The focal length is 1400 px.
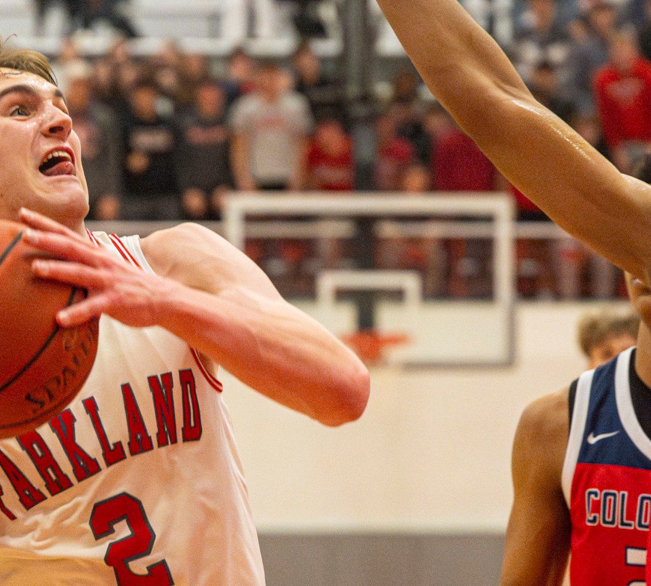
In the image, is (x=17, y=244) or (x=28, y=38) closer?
(x=17, y=244)

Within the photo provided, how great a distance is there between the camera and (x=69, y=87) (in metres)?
10.7

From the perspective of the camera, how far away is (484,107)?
7.76 ft

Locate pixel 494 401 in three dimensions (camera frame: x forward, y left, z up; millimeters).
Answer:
(7698, -930, -599)

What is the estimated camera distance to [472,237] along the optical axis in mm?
8492

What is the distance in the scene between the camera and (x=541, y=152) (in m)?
2.35

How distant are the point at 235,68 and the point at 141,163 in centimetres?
178

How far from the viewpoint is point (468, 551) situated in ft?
20.5

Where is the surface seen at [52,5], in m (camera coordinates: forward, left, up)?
(13.74, 2.67, 2.81)

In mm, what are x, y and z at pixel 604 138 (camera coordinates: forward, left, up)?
(9957, -2011, 1114)

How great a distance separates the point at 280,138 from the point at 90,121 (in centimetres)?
134

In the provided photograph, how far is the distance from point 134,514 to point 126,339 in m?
0.29

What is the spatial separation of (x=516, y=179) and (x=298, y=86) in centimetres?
837

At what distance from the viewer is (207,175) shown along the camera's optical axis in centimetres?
967

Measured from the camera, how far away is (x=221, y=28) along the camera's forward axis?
1431 cm

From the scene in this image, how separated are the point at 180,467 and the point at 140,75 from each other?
834 centimetres

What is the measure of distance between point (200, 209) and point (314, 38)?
357cm

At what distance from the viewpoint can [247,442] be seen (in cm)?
746

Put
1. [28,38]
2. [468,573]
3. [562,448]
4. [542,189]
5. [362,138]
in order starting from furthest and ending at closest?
[28,38]
[362,138]
[468,573]
[562,448]
[542,189]

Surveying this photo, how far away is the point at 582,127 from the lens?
974cm

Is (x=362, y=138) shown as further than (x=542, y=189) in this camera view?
Yes

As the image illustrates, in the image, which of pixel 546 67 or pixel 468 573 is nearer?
pixel 468 573

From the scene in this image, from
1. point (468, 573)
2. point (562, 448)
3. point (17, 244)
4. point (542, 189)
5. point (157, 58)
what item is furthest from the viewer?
point (157, 58)
